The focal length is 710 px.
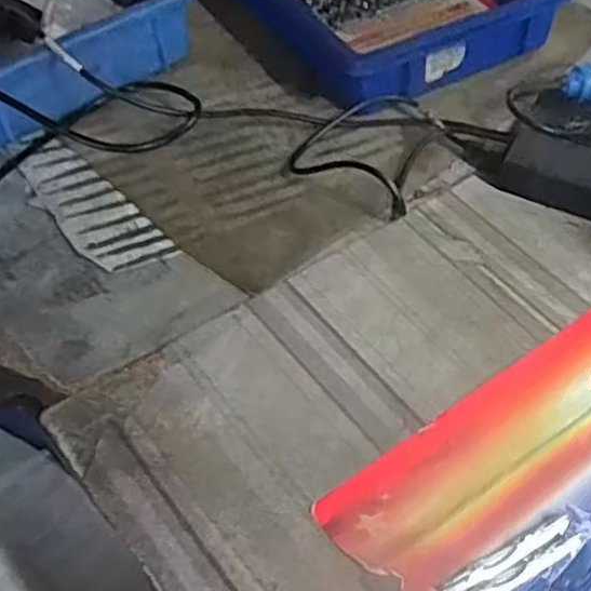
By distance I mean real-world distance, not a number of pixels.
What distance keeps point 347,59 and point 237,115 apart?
0.123 meters

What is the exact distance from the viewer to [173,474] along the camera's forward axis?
51.7 cm

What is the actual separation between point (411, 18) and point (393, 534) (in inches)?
25.29

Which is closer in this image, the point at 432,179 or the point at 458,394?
the point at 458,394

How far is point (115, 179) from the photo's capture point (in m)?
0.724

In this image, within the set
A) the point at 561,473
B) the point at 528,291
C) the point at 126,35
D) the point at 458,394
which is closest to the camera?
the point at 561,473

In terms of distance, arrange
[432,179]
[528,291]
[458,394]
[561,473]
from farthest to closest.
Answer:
[432,179] → [528,291] → [458,394] → [561,473]

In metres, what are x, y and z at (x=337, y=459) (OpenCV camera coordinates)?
(0.031, 0.121, 0.515)

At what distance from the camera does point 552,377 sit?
54.0 cm

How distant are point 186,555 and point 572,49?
2.318 feet

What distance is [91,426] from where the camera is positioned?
1.792 ft

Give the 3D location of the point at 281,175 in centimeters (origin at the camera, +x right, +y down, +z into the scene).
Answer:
(-0.8, -11.0, 71.9)

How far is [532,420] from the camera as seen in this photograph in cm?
51.8

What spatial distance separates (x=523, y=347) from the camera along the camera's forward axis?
1.850ft

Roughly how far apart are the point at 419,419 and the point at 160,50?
0.484 meters

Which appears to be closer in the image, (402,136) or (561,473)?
(561,473)

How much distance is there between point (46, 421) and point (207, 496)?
0.133m

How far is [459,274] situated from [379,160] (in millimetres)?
167

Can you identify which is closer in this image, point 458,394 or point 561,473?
point 561,473

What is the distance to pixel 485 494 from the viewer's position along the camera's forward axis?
1.584 ft

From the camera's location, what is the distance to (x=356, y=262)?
64.3 cm

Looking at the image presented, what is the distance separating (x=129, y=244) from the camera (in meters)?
0.669

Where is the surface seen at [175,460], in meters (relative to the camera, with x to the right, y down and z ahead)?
(-0.083, 0.120, 0.525)
